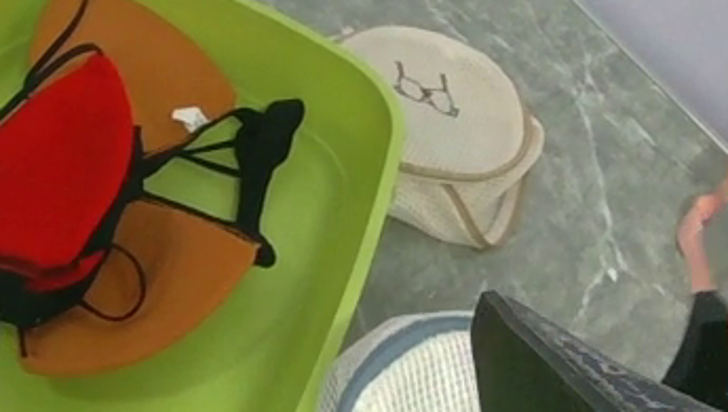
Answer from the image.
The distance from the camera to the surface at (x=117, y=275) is 50 cm.
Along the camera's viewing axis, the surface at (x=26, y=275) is 45 cm out.
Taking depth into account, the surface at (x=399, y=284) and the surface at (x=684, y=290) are 22 cm apart.
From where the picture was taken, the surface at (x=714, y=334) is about 32 cm away.
